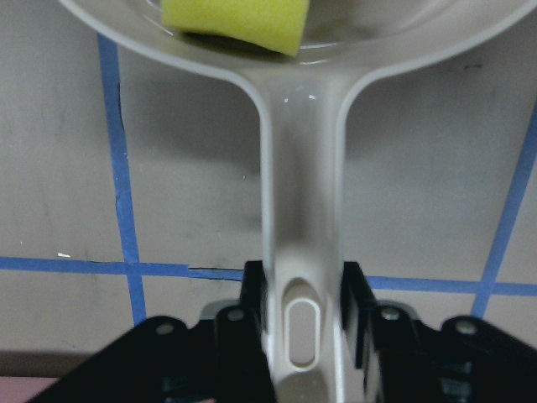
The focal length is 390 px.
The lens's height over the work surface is 223 mm.
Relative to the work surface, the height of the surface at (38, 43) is 0 mm.
